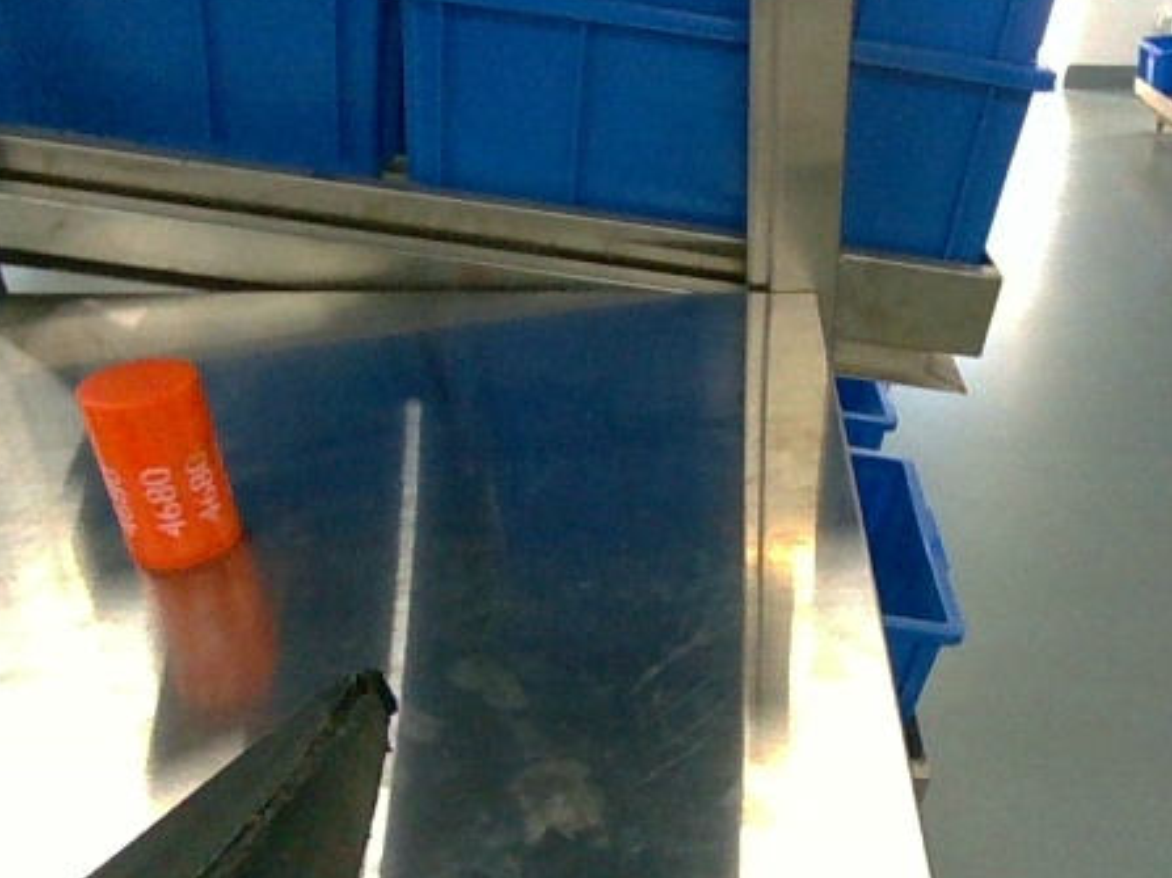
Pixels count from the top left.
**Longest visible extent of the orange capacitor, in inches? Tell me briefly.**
I make the orange capacitor about 3.7 inches.

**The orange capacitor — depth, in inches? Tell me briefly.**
Estimated at 17.4 inches.

